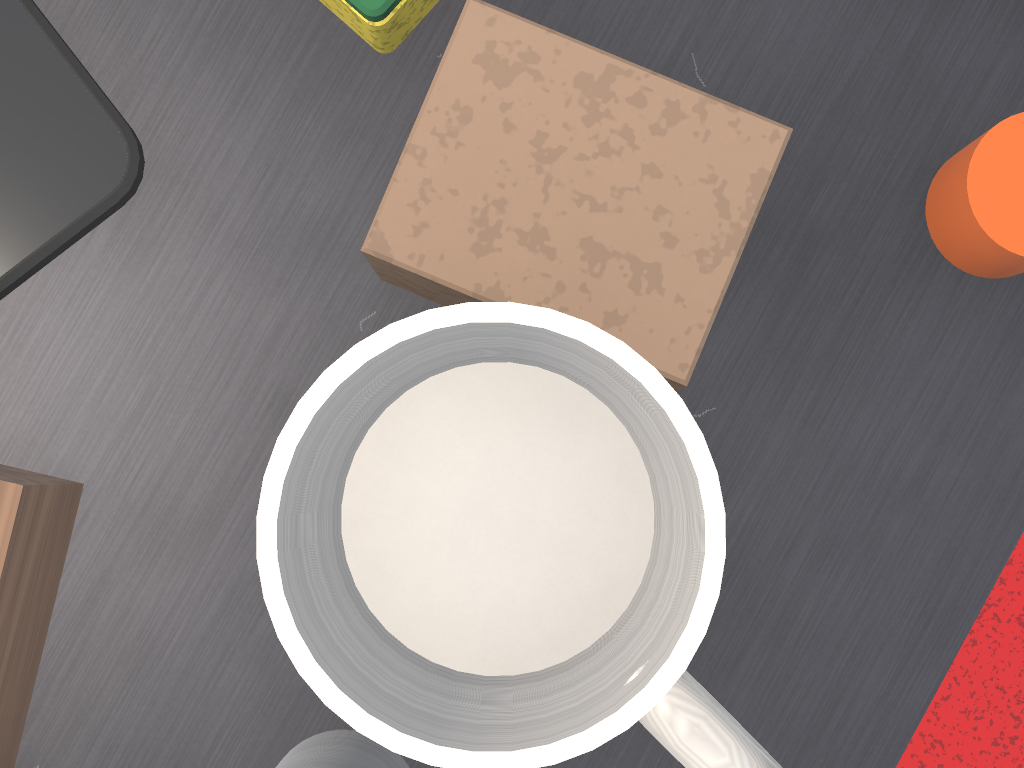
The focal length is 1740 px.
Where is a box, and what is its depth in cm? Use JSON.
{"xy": [574, 188], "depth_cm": 30.3}
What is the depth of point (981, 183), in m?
0.32
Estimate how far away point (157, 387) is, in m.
0.35
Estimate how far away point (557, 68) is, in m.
0.30
